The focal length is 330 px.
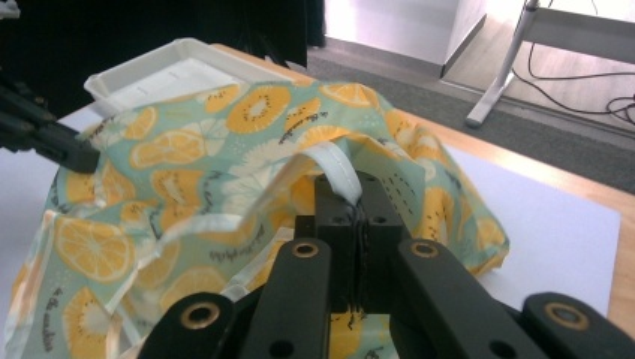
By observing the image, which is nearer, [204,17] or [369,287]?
[369,287]

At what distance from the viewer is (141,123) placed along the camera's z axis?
21.0cm

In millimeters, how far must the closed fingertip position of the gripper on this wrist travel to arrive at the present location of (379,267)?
37

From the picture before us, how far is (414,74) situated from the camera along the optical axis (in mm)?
1760

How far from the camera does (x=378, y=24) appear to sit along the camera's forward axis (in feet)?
5.796

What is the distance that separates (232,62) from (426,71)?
1.433 meters

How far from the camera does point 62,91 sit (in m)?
1.094

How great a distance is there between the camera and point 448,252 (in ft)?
0.231

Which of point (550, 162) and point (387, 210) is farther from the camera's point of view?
point (550, 162)

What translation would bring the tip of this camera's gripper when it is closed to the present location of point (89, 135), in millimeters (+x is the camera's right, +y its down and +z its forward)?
(-176, -39, 124)

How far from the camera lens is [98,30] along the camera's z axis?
1114 millimetres

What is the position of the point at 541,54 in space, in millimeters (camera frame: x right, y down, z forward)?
(1260, -700, 1812)

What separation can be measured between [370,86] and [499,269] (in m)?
1.501

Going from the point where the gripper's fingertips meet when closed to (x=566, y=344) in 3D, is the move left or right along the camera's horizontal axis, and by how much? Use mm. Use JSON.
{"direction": "right", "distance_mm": 28}

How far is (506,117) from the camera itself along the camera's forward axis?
4.875 ft

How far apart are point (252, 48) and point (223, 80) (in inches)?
46.90

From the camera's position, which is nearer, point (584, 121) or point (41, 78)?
point (41, 78)

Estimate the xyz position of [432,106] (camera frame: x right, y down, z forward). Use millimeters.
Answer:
(553, -347, 1560)

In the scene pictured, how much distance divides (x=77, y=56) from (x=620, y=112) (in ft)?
7.257

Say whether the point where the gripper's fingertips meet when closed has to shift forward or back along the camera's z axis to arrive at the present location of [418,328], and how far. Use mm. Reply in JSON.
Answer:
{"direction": "back", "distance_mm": 49}

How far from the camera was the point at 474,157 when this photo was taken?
1.389 ft

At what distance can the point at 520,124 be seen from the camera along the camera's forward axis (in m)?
1.446

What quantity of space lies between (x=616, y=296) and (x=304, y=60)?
147.2cm

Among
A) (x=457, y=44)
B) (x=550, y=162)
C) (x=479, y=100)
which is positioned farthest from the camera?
(x=457, y=44)

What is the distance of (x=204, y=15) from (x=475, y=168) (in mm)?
1441

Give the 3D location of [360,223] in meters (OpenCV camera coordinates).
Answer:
(0.011, 0.012, 0.084)

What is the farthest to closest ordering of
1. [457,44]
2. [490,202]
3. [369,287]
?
[457,44], [490,202], [369,287]
